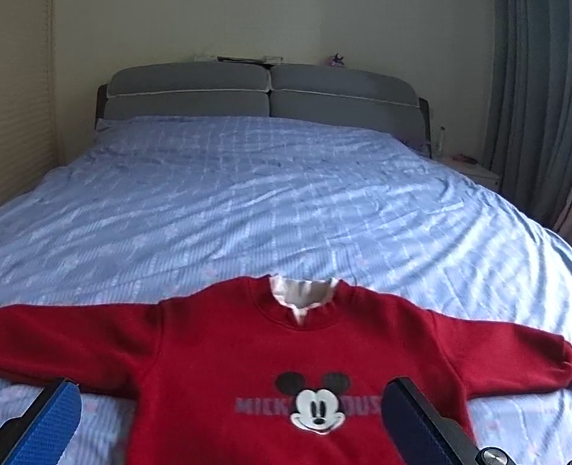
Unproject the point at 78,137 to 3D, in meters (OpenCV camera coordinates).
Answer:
(-1.345, -0.668, 2.091)

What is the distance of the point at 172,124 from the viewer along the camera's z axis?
1617 mm

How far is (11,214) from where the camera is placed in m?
0.752

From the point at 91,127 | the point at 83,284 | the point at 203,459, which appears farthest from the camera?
the point at 91,127

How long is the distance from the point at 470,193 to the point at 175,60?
5.848ft

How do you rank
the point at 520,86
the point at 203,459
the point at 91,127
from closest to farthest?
1. the point at 203,459
2. the point at 520,86
3. the point at 91,127

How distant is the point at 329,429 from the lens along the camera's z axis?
33.1 centimetres

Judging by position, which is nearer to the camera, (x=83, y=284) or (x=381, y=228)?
(x=83, y=284)

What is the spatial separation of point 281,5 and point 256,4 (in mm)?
154

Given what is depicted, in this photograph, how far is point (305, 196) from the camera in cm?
93.1

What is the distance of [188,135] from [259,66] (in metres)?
0.745

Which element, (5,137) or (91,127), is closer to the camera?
(5,137)

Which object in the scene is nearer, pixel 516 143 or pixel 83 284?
pixel 83 284

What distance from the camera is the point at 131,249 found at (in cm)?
61.3

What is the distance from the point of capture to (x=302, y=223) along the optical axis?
0.772 meters

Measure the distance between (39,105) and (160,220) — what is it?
1805mm

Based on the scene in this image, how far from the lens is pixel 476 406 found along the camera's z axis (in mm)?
368

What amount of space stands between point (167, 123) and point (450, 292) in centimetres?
146.3

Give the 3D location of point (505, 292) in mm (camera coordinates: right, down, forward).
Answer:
(423, 101, 598)

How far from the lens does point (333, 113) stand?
6.117 ft

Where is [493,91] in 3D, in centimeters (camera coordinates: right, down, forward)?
(146.1, -99.3, 210.5)

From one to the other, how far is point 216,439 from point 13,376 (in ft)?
0.834

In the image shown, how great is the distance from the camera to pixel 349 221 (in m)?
0.809
